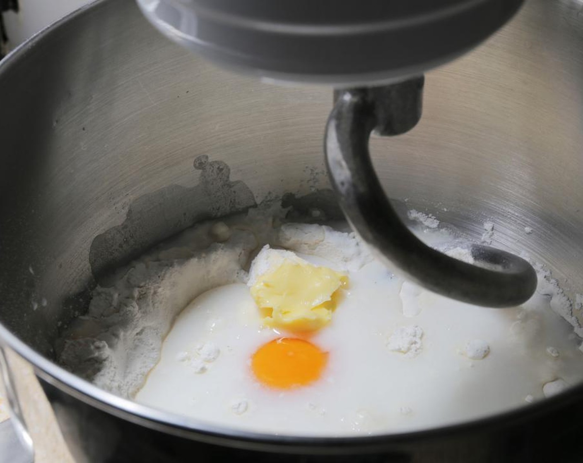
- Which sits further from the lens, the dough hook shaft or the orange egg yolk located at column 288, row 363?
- The orange egg yolk is deeper.
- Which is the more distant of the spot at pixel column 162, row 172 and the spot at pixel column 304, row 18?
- The spot at pixel column 162, row 172 is deeper.
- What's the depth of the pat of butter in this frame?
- About 63.8 centimetres from the camera.
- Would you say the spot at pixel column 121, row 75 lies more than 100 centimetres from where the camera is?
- Nope
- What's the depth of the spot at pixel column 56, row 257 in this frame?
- 63.2 centimetres.
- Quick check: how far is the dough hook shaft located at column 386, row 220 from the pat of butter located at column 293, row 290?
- I get 15.5 centimetres.
